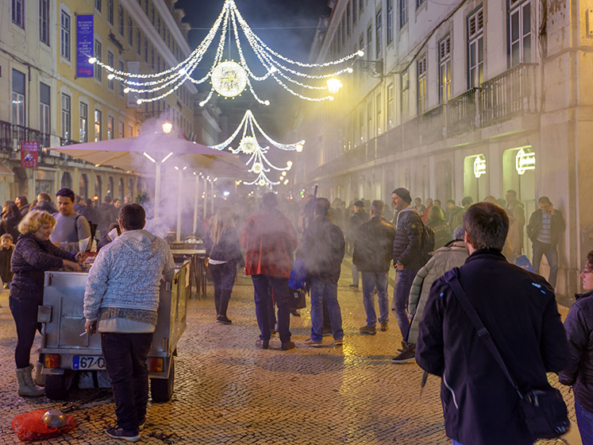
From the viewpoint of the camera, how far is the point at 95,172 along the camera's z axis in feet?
109

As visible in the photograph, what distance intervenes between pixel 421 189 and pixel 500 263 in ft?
63.8

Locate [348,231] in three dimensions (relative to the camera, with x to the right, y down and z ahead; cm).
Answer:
(117, 20, 1361)

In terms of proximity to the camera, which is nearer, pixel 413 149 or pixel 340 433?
pixel 340 433

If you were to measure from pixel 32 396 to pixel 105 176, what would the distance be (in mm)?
31497

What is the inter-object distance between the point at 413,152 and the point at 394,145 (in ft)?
8.40

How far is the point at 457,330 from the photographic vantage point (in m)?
2.55

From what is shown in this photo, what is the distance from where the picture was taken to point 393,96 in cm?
2491

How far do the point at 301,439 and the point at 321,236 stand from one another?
3.53 m

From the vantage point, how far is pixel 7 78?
22441mm

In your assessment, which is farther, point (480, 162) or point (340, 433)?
point (480, 162)

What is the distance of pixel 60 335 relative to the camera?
202 inches

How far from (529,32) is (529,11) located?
0.42 metres

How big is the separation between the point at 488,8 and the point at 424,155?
659 centimetres

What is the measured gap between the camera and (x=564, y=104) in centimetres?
1126

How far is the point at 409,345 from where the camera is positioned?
684cm

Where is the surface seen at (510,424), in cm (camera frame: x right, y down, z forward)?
(87, 82, 247)

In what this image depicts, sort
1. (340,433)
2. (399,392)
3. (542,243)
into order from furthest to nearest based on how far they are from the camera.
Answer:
(542,243) → (399,392) → (340,433)

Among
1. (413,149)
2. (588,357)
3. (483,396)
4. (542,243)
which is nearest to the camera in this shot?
(483,396)

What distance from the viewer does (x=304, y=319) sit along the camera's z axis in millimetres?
9515

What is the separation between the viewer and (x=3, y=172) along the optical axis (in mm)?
21174

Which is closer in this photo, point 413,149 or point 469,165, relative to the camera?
point 469,165

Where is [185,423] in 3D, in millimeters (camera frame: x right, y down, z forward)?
(-881, 1596, 4835)
